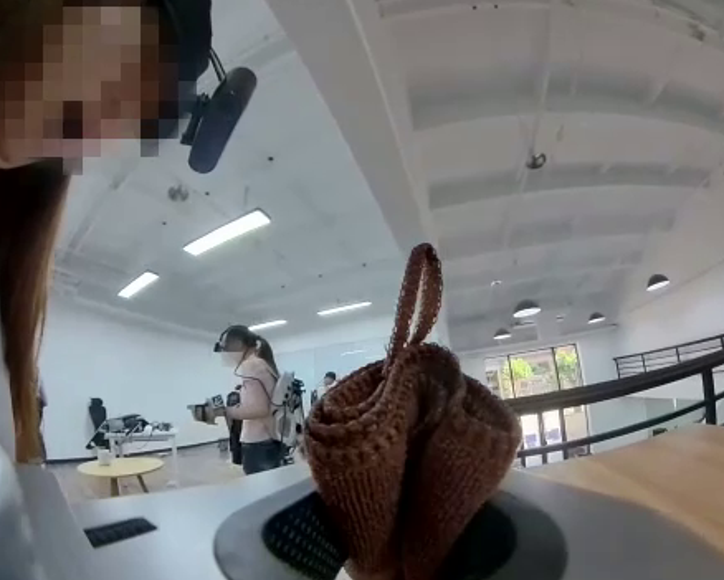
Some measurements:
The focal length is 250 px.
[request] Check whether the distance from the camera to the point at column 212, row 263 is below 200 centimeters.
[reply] no
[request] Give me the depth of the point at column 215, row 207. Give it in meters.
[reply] 3.508
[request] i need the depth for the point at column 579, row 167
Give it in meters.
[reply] 2.964
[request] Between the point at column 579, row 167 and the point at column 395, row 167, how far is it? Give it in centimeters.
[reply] 385.3
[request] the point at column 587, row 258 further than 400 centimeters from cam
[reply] yes
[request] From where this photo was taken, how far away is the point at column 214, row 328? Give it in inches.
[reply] 286.7
